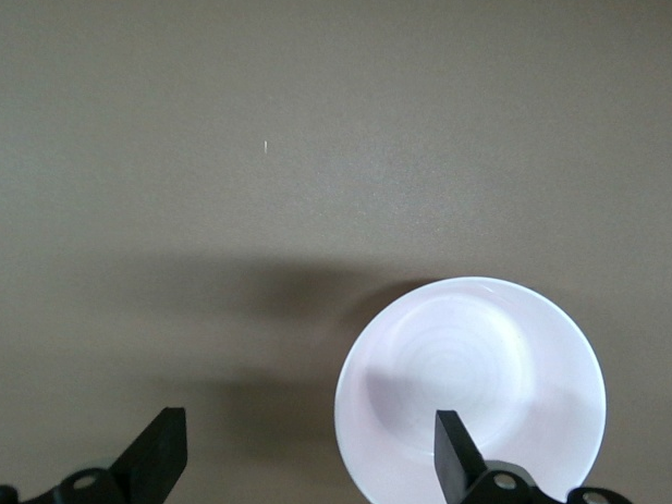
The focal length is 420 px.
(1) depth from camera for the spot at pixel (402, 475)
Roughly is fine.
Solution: Around 0.22 meters.
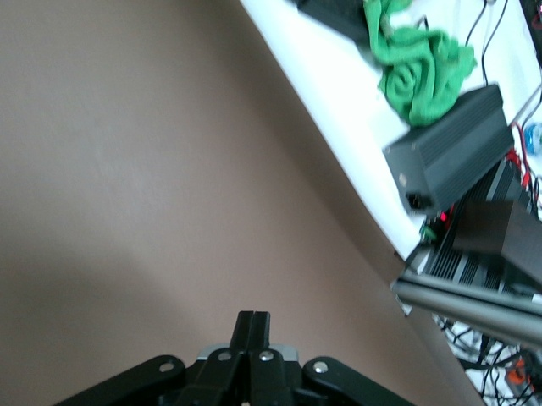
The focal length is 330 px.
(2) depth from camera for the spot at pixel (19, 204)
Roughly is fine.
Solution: Around 0.28 meters.
